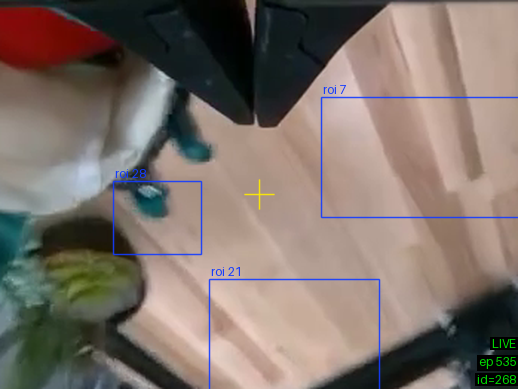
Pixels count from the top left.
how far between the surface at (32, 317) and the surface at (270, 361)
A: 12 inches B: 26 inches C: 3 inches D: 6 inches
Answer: A
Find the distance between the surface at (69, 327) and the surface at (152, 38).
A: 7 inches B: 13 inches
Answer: B
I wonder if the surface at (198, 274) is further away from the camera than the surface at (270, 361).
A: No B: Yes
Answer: A
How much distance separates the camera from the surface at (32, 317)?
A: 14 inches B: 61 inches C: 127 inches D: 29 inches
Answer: A
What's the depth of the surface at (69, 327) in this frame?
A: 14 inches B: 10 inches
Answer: A
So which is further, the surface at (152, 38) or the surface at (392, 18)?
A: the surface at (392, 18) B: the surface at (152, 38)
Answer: A
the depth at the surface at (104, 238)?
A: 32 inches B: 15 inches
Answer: B
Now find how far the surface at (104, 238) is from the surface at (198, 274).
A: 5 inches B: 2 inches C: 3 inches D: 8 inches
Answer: A
